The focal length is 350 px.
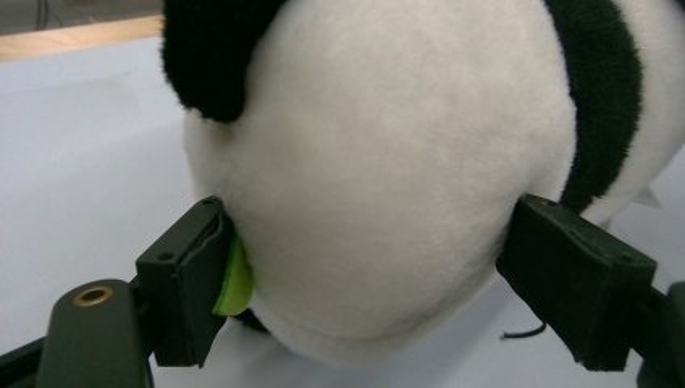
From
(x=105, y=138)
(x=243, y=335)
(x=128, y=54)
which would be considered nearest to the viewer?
(x=243, y=335)

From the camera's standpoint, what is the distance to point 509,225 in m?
0.088

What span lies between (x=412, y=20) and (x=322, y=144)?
36 mm

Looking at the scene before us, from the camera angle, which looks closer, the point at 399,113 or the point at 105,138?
the point at 399,113

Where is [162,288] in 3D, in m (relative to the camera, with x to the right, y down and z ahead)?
(-0.032, 0.017, 0.063)

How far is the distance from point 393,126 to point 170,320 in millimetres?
61

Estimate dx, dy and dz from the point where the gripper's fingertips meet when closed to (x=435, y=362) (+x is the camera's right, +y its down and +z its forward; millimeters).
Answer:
(32, 68, 44)

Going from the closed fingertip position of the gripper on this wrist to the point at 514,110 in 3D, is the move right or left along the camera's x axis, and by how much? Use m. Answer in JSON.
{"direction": "right", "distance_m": 0.035}

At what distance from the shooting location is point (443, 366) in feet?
0.515

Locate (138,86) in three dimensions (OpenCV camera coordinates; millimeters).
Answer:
(-132, -69, 224)

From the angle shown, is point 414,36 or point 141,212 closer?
point 414,36

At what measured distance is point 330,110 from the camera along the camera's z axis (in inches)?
3.17

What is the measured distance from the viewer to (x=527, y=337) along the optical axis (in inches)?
6.91

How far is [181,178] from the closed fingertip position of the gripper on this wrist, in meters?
0.122

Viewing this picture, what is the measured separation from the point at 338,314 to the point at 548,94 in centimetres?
8.2

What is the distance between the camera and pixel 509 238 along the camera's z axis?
8.7 cm

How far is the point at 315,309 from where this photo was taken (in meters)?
0.087

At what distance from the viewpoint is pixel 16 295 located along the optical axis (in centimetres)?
13.6

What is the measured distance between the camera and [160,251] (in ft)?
0.215

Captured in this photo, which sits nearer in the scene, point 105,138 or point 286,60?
point 286,60

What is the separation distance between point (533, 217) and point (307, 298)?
0.056 metres

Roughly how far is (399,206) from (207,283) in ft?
0.150

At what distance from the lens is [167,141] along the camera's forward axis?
201mm

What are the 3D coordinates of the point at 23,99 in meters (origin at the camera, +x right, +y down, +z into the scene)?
(-0.180, -0.054, 0.196)

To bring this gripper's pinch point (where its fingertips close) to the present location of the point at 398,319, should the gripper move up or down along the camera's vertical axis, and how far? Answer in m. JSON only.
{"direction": "down", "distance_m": 0.024}

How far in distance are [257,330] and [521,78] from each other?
0.439 ft

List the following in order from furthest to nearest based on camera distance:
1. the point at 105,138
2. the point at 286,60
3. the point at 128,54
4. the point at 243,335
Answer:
the point at 128,54, the point at 105,138, the point at 243,335, the point at 286,60
